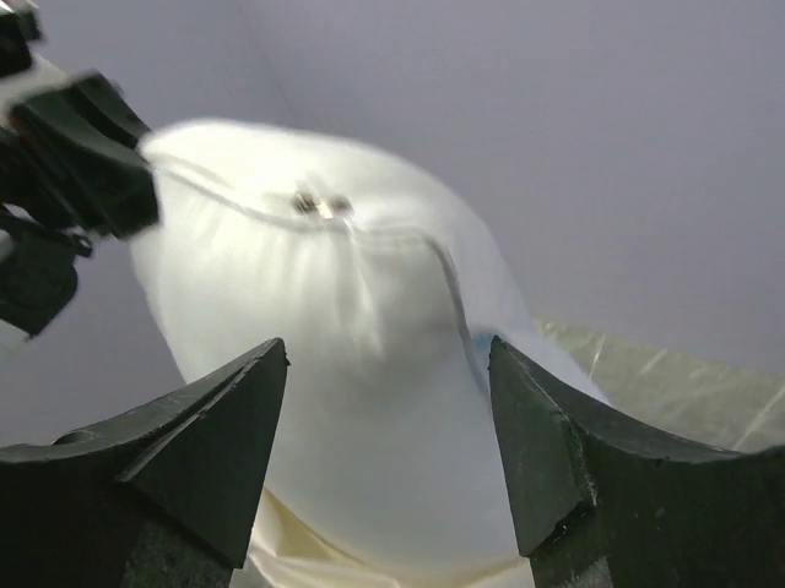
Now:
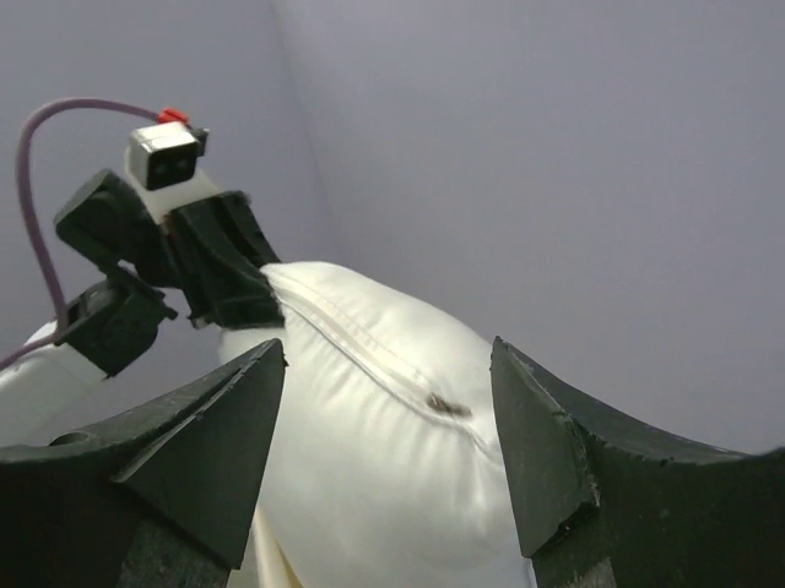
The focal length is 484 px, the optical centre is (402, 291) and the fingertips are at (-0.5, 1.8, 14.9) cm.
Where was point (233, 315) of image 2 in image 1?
[128, 218]
